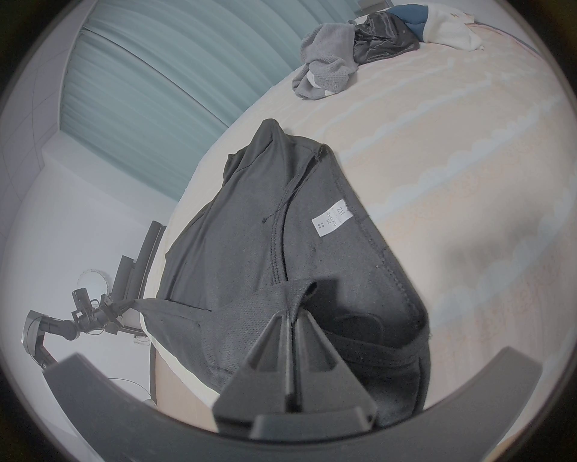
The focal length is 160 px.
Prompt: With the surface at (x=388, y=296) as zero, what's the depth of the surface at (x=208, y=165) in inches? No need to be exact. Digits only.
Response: 24

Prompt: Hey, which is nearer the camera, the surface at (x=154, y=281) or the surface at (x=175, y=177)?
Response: surface at (x=154, y=281)

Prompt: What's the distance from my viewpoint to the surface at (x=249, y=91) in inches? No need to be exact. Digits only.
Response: 41

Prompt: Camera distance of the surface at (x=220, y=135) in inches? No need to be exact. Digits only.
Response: 54

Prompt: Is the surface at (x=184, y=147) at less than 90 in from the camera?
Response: yes

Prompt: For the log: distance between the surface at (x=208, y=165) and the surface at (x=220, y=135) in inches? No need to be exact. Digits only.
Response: 39

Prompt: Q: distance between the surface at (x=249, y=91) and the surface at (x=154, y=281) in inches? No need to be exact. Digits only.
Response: 60

